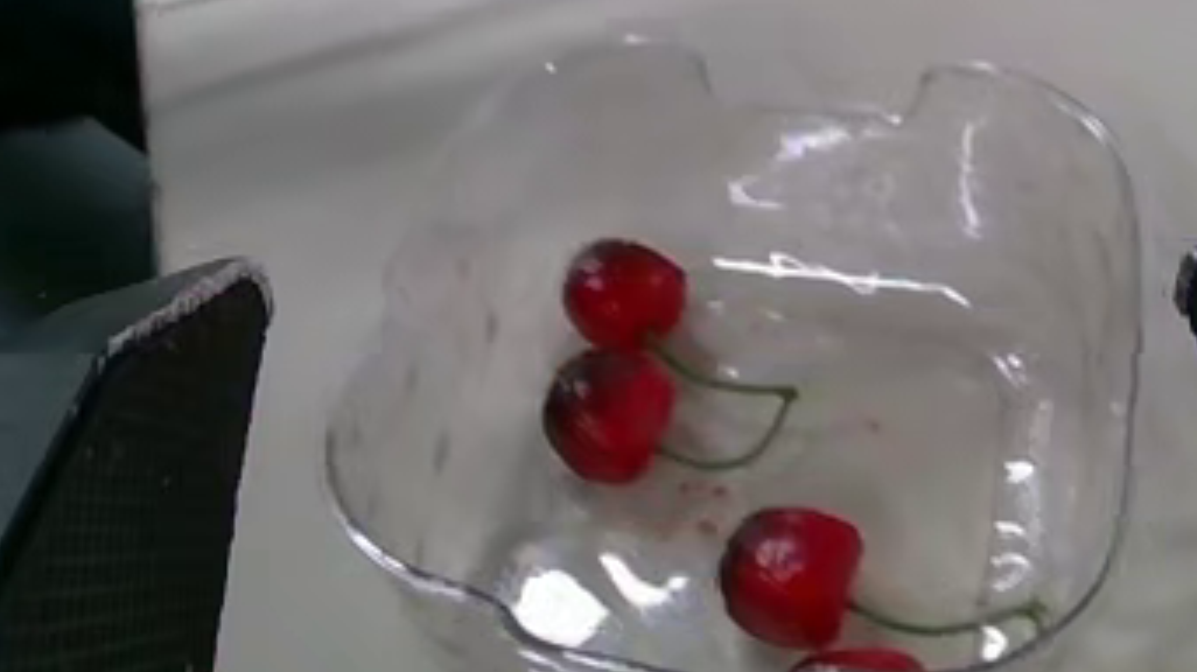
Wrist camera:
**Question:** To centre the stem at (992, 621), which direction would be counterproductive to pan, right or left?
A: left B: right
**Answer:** A

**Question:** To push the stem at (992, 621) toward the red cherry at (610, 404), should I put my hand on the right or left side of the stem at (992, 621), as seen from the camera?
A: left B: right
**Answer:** B

